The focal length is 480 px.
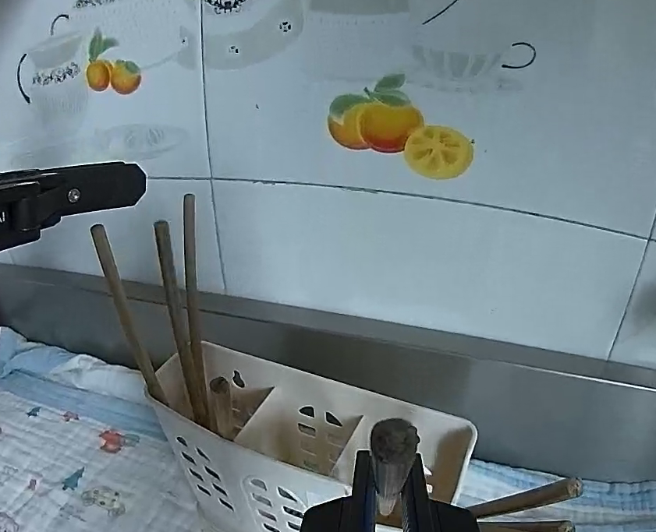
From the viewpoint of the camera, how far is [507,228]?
31.4cm

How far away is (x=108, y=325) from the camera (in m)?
0.463

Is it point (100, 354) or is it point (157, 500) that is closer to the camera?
point (157, 500)

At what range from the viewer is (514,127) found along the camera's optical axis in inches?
11.11

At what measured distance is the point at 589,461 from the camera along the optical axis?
343 millimetres

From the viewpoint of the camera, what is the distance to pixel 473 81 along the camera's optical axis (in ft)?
0.912

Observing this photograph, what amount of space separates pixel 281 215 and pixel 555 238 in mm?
202

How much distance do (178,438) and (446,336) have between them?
0.213 m

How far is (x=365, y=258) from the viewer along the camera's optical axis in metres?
0.363

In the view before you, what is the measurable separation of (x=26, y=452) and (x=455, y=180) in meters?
0.470

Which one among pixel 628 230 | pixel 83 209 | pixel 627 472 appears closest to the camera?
pixel 83 209

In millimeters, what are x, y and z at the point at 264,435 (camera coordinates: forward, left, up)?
(288, 41, -106)

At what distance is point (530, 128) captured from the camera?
0.279 metres

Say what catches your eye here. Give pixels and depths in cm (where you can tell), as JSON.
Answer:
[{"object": "wooden chopstick", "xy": [395, 452]}, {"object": "cloth", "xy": [16, 519], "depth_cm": 32.3}, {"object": "white slotted utensil holder", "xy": [297, 441], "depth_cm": 30.7}]

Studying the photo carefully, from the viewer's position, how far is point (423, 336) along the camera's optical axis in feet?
1.190

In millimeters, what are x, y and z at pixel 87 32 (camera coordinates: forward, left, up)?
(344, 210, 210)

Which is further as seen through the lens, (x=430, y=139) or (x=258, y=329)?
(x=258, y=329)

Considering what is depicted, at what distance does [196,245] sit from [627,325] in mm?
358
